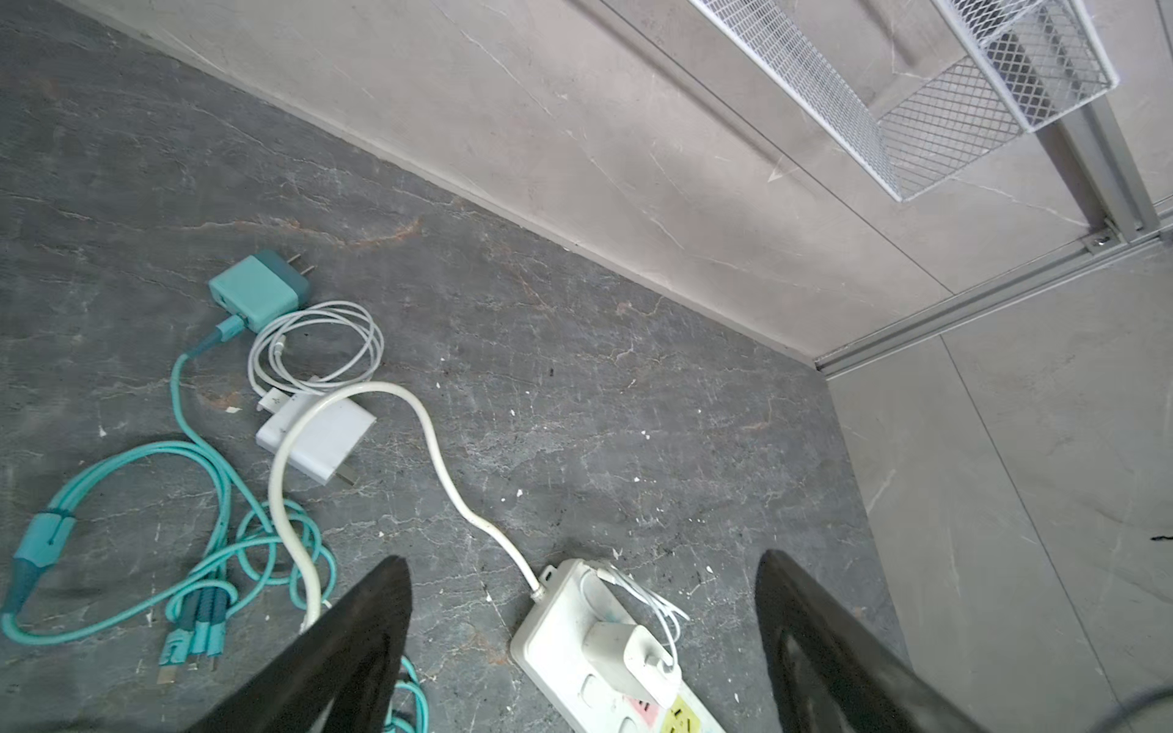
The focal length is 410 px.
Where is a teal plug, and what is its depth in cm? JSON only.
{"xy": [258, 296], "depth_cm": 29.4}
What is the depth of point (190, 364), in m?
0.28
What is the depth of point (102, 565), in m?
0.22
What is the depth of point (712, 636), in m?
0.41
